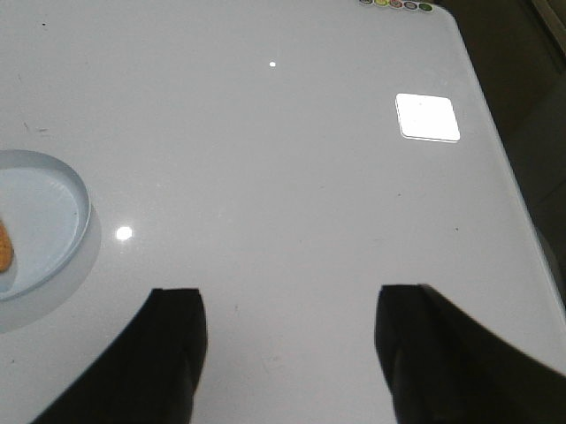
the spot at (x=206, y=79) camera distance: 622 mm
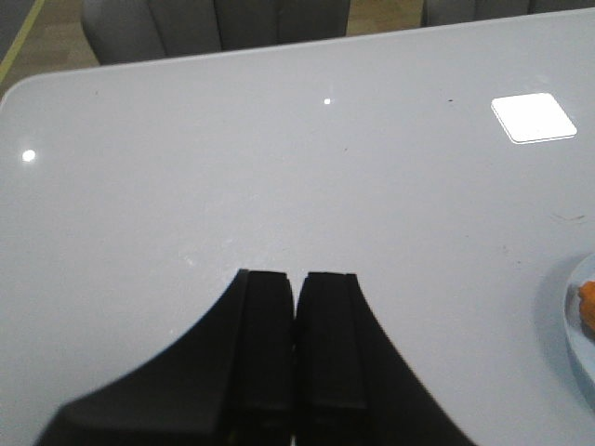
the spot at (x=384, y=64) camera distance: 680 mm
